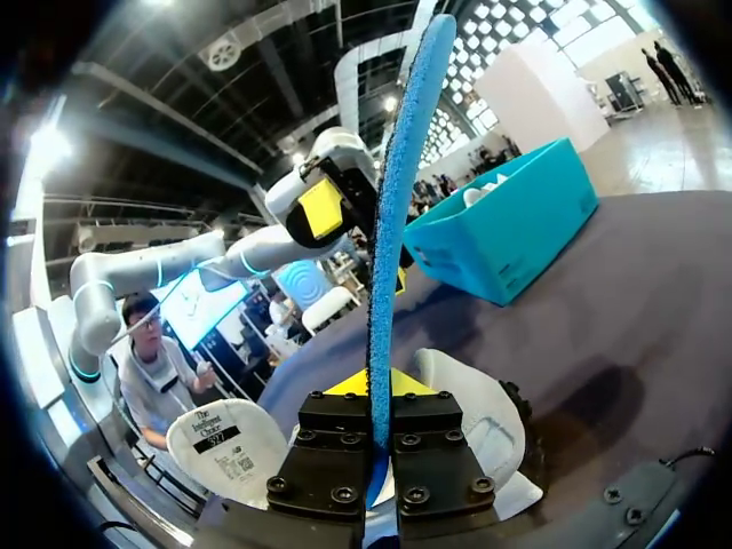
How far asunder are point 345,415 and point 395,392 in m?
0.024

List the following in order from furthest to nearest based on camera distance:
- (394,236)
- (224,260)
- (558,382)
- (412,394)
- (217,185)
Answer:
1. (217,185)
2. (224,260)
3. (558,382)
4. (412,394)
5. (394,236)

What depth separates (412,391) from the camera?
91mm

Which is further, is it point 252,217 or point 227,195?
point 252,217

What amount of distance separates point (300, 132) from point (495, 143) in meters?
5.603

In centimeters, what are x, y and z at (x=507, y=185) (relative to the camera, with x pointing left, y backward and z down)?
(-16.0, -26.1, -12.2)

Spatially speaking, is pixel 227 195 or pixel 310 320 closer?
pixel 310 320

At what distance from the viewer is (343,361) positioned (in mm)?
497

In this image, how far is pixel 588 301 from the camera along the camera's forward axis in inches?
7.22

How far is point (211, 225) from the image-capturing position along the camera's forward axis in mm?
5869

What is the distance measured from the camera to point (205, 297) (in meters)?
1.749

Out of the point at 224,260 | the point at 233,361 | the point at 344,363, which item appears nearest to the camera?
the point at 344,363

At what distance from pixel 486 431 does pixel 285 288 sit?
3413 millimetres

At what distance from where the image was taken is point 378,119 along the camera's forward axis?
21.754 ft

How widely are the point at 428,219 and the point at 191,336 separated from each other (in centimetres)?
241.1

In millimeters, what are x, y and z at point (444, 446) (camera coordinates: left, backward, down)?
(-20, -62, 52)

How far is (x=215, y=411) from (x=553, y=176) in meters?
0.460

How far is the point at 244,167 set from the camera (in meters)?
5.338

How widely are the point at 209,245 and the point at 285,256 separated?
27.6 cm

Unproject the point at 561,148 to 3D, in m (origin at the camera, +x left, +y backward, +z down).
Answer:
(-0.290, -0.265, -0.216)

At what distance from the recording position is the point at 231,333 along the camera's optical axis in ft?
9.731

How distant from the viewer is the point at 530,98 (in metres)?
3.339
